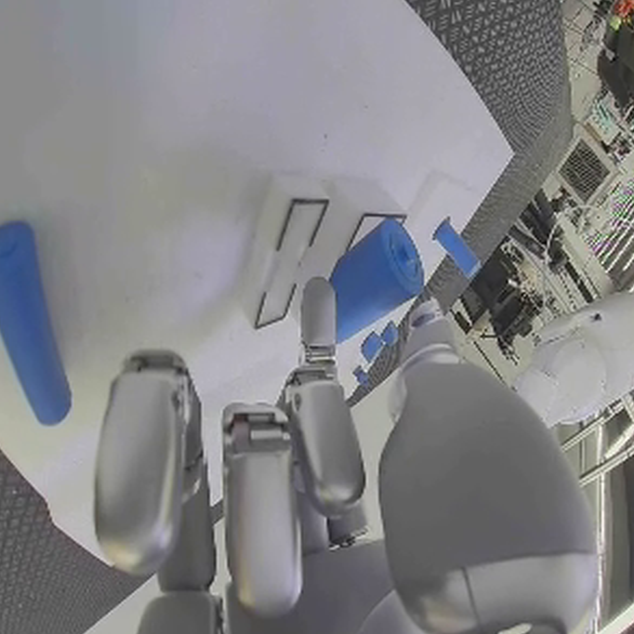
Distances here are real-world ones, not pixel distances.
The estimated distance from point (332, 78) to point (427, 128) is 8 cm.
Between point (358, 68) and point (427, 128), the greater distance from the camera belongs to point (427, 128).
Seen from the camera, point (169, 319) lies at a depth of 11 cm.
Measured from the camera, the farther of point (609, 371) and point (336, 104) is point (609, 371).
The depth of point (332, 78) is 9 cm.
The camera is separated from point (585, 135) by 137 cm.
